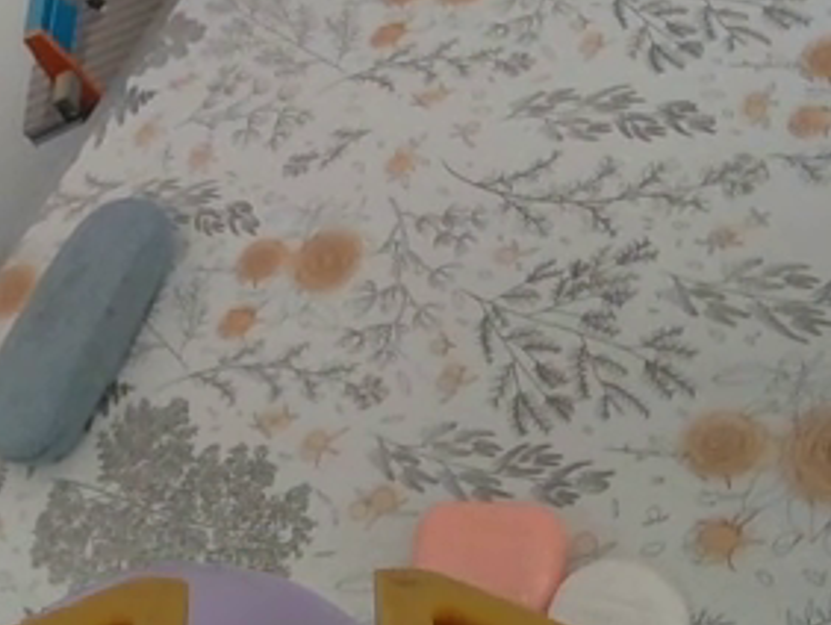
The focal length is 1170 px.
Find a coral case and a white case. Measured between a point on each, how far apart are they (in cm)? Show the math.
Coral case: pixel (493, 543), depth ≈ 43.8 cm
White case: pixel (620, 608), depth ≈ 40.2 cm
Offset in the image plane ≈ 4.0 cm
Depth offset = 43.8 - 40.2 = 3.6 cm
Straight-line distance = sqrt(offset in the image plane^2 + depth offset^2) = sqrt(4.0^2 + 3.6^2) = 5.4 cm
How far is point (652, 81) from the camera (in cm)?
57.0
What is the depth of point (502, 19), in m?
0.65
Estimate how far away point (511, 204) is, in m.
0.56
